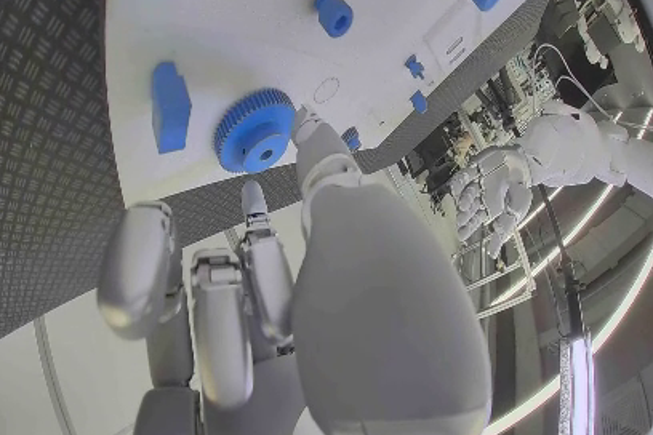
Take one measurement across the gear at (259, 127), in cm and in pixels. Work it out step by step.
Real size ≈ 5.7 cm
Edge pixels: (222, 165), (288, 99)
Size in the image = √((288 - 222)² + (165 - 99)²) = 93 px
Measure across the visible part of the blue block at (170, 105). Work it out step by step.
Real size ≈ 3.2 cm
Edge pixels: (169, 61), (173, 150)
Size in the image = √((173 - 169)² + (150 - 61)²) = 89 px
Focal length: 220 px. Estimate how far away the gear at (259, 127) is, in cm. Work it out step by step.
Depth = focal length × real size / size in the image = 220 × 5.7 / 93 = 13.5 cm
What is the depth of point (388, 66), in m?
0.181
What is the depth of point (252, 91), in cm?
11.9
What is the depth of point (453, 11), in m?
0.138
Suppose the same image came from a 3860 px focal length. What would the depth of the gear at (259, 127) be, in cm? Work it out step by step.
Depth = focal length × real size / size in the image = 3860 × 5.7 / 93 = 236.6 cm
